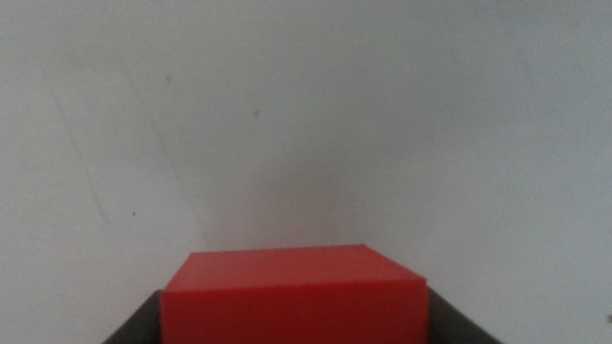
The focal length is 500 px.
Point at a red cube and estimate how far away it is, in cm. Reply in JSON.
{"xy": [292, 322], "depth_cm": 9.8}
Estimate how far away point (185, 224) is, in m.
0.156
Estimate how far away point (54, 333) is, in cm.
15.2
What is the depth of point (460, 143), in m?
0.169
